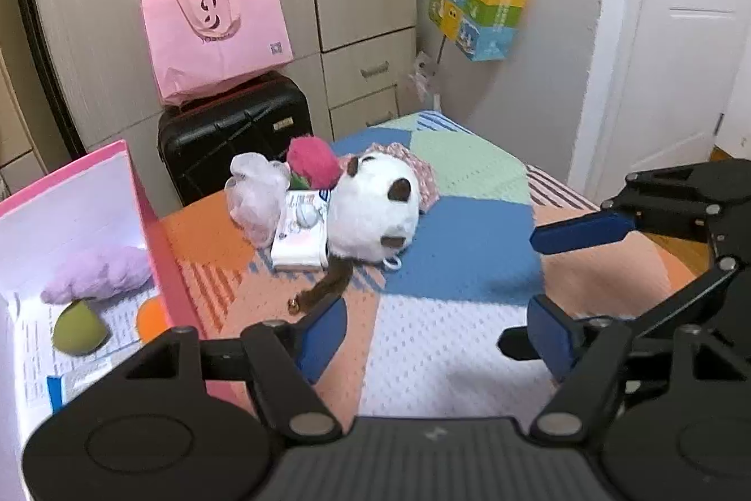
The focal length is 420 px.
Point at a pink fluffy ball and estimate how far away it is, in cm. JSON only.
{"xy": [310, 156], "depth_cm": 35.7}
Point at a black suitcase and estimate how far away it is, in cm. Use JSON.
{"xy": [263, 113], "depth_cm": 83.6}
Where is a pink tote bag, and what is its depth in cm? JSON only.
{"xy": [216, 29], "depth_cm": 76.0}
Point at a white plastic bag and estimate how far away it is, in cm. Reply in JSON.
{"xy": [257, 188], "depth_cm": 32.1}
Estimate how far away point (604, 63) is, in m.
0.832
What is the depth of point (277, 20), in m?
0.825
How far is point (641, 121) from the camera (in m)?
1.045
